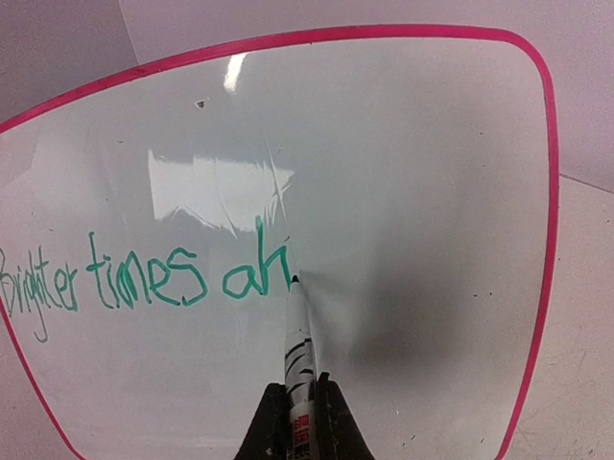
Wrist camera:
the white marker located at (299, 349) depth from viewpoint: 10 cm
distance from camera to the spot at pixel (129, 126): 13 cm
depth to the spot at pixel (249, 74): 12 cm
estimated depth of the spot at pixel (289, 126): 13 cm
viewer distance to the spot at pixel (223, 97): 13 cm
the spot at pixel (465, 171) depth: 13 cm
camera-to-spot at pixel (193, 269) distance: 15 cm
